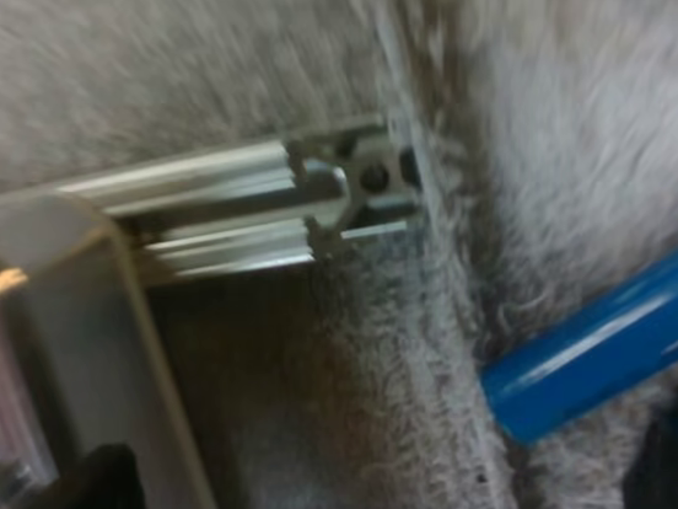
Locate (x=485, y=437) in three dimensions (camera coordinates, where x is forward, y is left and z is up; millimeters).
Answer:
(165, -33, -40)

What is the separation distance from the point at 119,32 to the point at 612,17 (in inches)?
4.03

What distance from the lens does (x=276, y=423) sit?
0.181 metres

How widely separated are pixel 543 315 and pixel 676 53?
0.056 meters

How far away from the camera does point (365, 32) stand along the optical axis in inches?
5.90

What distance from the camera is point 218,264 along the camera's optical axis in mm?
149

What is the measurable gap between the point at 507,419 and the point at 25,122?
0.424 ft

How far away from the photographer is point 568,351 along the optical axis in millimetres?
148

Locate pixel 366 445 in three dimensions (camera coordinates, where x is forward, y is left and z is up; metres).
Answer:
(0.175, -0.006, -0.045)

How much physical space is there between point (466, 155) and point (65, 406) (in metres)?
0.088

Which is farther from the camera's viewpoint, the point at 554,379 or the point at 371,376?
the point at 371,376

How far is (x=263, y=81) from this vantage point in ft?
0.522

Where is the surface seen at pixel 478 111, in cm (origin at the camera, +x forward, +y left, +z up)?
(14.7, -2.7, 2.8)

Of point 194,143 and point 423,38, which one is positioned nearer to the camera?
point 423,38

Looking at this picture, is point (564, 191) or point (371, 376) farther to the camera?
point (371, 376)

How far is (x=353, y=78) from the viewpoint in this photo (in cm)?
15.3

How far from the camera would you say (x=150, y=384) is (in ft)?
0.514

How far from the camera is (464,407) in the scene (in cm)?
16.5

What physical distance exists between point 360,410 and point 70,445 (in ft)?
0.218

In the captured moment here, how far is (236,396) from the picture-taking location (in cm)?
18.2

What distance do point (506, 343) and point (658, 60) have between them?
0.063 m
